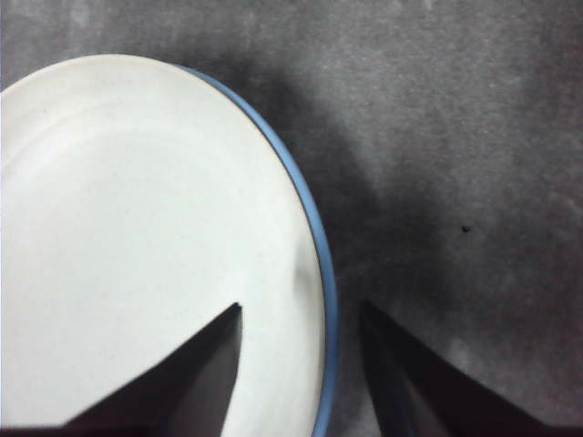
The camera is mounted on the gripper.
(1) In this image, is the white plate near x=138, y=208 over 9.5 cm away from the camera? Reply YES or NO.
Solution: YES
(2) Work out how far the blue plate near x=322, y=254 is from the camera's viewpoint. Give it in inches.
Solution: 4.8
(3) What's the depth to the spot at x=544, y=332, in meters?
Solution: 0.119
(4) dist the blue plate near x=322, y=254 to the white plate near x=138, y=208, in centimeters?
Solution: 9.5
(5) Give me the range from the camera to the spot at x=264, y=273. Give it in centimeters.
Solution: 14.7
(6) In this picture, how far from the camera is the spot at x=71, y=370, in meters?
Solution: 0.181
